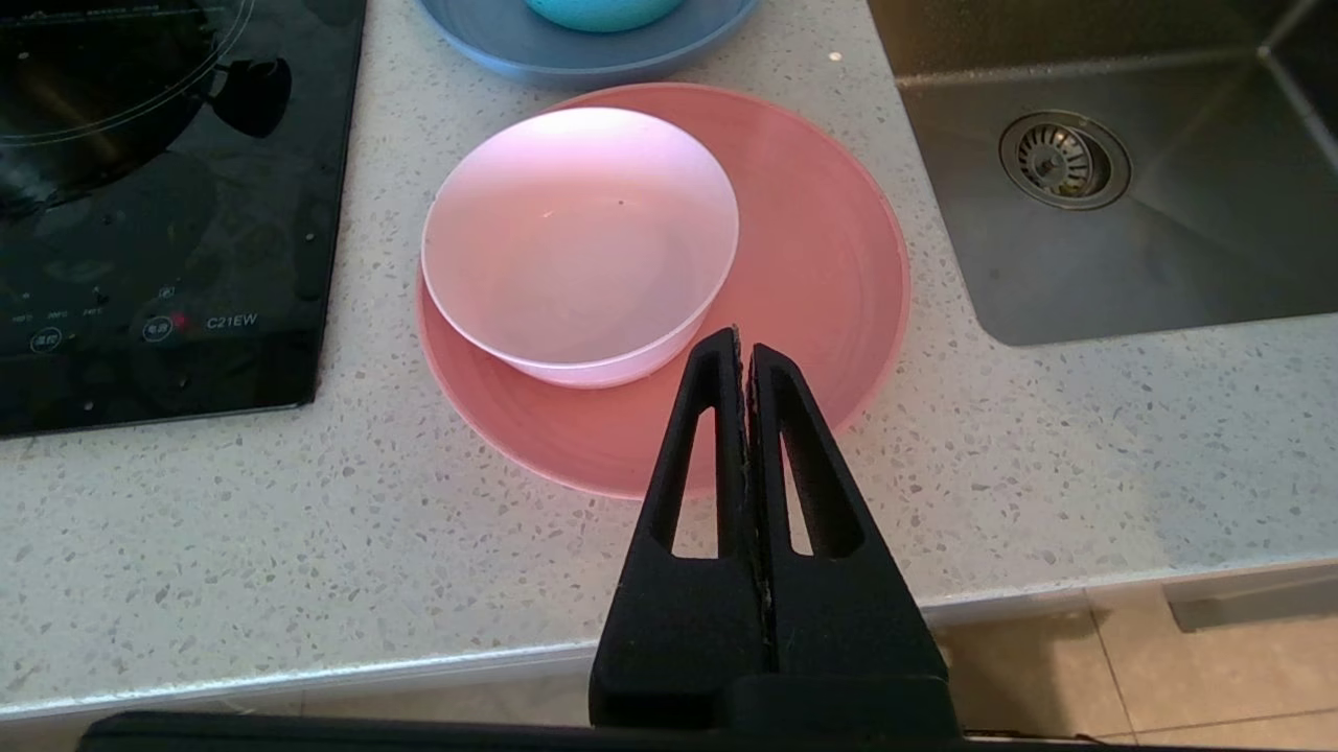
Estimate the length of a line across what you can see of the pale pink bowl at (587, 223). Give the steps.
Actual size ~ 12.1 cm
Edges: (512, 364), (647, 114)
Apparent size = sqrt((647 - 512)**2 + (364 - 114)**2) = 284 px
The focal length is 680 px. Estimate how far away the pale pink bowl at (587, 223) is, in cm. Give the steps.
Distance from the camera = focal length * actual size / apparent size = 680 * 12.1 / 284 = 29.0 cm
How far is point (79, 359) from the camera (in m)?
0.31
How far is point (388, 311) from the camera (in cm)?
31.8
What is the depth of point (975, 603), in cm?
26.2
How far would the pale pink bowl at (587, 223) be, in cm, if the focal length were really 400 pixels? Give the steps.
Distance from the camera = focal length * actual size / apparent size = 400 * 12.1 / 284 = 17.0 cm
